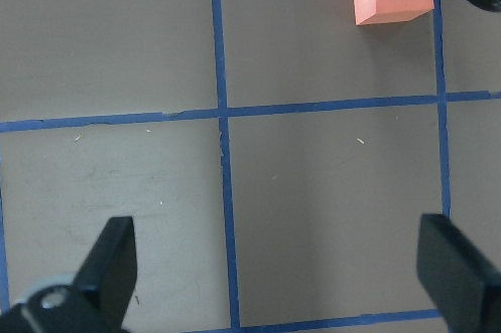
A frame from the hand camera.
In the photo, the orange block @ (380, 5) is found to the right of the gripper.
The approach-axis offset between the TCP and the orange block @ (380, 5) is 0.32m.
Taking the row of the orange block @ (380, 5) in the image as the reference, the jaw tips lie below it.
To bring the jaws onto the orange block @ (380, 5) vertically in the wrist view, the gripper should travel 0.08m up.
